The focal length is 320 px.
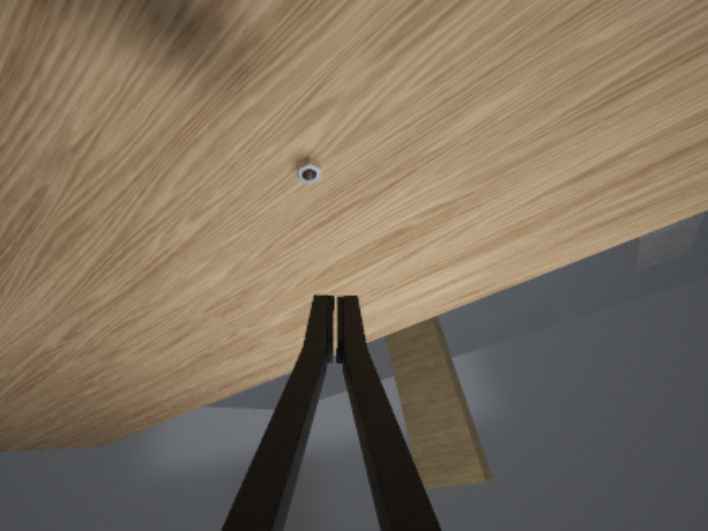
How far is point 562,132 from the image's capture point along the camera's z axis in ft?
0.64

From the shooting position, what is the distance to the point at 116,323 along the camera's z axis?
294 millimetres

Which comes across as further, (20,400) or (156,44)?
(20,400)

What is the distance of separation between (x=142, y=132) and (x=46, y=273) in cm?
15.3

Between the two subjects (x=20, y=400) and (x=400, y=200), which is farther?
(x=20, y=400)

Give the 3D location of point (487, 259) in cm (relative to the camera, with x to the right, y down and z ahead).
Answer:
(12.6, -0.7, 31.3)

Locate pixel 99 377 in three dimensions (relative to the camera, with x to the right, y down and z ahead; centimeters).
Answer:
(-32.8, 14.3, 40.3)

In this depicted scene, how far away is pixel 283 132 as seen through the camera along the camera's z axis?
16.0cm

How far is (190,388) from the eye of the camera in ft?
1.68

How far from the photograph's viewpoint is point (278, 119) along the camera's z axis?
153 mm

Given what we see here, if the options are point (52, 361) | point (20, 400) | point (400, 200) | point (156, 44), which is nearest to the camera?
point (156, 44)

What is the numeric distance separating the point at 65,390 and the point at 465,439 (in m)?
1.20

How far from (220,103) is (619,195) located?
0.965 ft

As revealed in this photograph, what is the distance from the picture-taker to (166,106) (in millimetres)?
138

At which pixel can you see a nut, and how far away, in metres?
[312, 174], 0.183 metres

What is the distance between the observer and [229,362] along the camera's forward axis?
0.44 m

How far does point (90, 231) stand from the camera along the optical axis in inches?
7.53

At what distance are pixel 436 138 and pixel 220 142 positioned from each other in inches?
4.57
